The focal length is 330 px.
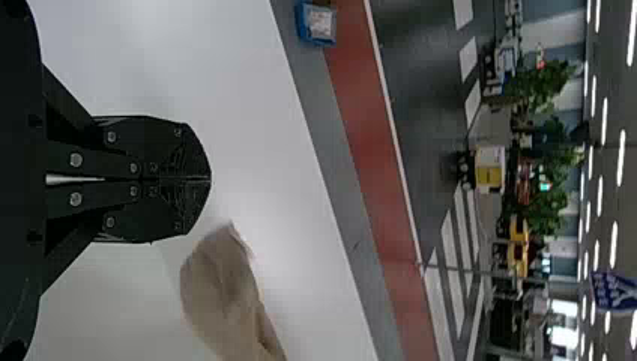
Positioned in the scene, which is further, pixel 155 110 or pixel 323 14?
pixel 323 14

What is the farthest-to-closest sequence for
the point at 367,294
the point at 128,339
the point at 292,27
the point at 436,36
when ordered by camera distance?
the point at 436,36, the point at 367,294, the point at 292,27, the point at 128,339

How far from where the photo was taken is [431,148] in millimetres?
4233

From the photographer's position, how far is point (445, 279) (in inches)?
187.21

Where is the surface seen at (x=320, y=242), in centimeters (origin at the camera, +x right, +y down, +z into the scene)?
(0.4, 13.3, 68.2)

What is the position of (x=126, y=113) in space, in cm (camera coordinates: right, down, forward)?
(-22.1, -7.5, 37.2)

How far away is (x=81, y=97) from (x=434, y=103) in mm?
4558

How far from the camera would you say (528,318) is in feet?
27.189

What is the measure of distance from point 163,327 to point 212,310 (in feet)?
0.222

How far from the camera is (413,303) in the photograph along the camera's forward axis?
11.769 feet

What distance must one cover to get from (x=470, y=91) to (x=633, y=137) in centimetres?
312.4

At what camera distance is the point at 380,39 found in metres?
2.972

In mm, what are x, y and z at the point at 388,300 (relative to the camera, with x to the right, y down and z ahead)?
(640, 1112, 2983)

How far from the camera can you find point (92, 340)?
13.55 inches

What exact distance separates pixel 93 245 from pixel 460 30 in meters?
6.810

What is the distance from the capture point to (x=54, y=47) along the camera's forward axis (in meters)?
0.319

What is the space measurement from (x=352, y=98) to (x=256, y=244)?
2122mm

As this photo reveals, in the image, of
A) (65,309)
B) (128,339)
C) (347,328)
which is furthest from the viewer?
(347,328)

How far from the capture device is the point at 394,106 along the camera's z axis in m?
3.211

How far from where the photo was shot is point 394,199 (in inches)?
123.73

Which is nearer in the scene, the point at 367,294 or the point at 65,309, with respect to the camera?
the point at 65,309

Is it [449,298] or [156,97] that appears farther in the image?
[449,298]

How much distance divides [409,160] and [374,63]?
1166mm
